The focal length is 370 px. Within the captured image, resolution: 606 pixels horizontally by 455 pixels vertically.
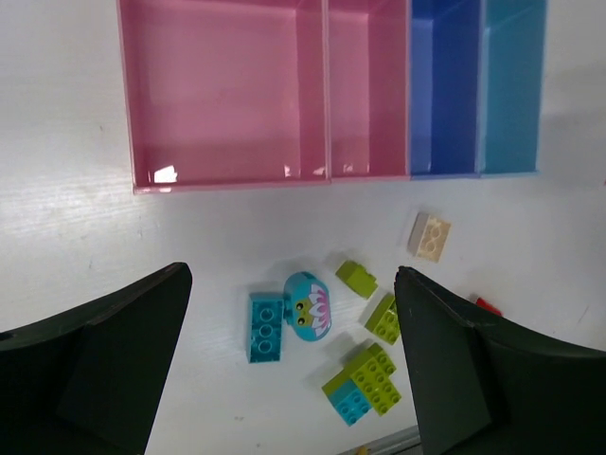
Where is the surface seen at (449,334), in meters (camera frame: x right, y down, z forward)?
(0.036, 0.025, 0.091)

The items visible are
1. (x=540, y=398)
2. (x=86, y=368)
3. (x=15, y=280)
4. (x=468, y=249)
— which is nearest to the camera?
(x=540, y=398)

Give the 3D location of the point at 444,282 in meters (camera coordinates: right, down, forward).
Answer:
(0.167, 0.060, 0.437)

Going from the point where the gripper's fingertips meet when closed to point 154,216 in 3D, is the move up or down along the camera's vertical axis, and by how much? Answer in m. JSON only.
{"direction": "up", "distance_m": 0.030}

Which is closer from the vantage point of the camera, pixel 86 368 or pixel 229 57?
pixel 86 368

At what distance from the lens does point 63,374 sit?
0.073 metres

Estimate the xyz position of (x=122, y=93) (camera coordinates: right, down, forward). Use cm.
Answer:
(-15.5, -11.8, 31.6)

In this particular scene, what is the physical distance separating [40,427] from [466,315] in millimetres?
94

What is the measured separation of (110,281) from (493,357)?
33.7 centimetres

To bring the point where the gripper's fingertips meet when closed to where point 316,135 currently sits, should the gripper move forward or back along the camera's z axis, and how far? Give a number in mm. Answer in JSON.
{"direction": "forward", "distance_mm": 168}

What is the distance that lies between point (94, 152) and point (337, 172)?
22.2 cm

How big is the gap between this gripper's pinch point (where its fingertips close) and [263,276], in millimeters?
228

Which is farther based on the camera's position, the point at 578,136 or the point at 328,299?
the point at 578,136

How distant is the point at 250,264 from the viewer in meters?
0.368

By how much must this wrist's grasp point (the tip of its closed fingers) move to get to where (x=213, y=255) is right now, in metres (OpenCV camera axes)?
(-0.080, 0.007, 0.207)

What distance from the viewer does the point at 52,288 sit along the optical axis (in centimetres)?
32.0

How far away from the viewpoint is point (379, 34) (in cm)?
34.8

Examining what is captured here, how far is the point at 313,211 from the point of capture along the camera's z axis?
0.379 m

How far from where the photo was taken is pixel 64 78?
0.302 m

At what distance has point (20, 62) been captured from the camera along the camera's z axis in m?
0.293

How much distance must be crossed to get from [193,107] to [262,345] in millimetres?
233

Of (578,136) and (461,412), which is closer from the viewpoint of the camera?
(461,412)

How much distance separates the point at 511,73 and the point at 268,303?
13.51 inches

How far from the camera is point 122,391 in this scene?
97mm

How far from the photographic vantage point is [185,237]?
0.346m

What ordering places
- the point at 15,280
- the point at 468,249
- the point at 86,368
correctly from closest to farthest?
1. the point at 86,368
2. the point at 15,280
3. the point at 468,249

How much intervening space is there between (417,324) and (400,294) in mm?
23
